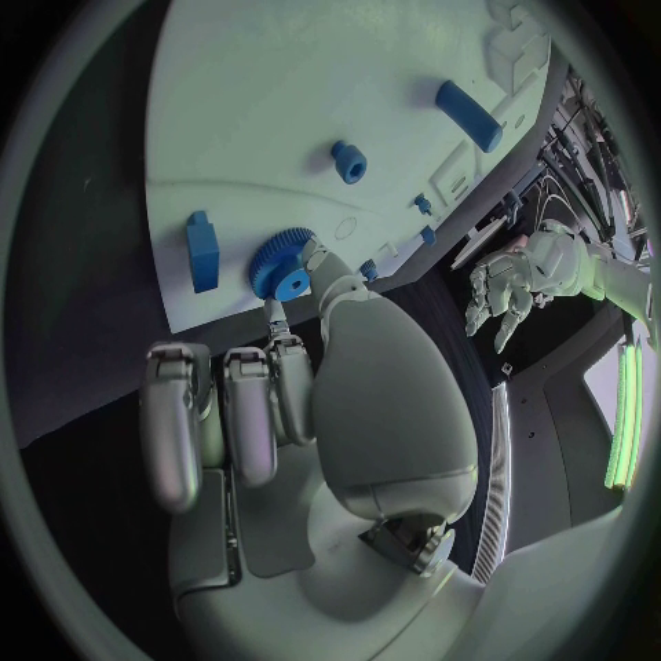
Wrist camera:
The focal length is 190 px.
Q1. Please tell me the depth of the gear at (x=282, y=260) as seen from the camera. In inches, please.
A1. Approx. 4.8 inches

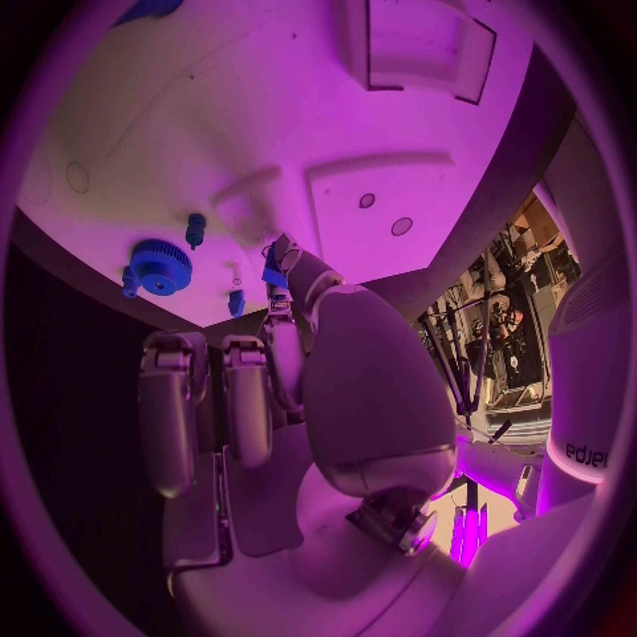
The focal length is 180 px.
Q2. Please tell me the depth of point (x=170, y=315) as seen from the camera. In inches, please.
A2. Approx. 9.2 inches

